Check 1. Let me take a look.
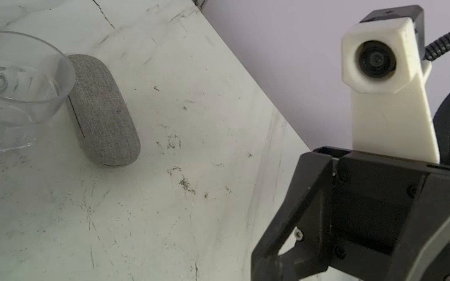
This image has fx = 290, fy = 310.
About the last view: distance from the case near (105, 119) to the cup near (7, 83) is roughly 9.6 cm
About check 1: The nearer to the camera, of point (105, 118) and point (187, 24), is point (105, 118).
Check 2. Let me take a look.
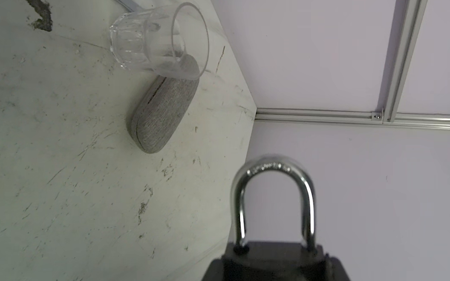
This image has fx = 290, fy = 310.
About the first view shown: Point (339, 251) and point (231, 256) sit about 26.3 cm from each other.
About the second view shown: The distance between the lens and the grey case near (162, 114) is 39.7 cm.
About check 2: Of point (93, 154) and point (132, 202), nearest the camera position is point (93, 154).
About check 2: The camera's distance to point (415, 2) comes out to 43.2 cm.
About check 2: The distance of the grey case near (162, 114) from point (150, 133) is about 2.8 cm.
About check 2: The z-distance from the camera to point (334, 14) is 52.7 cm.
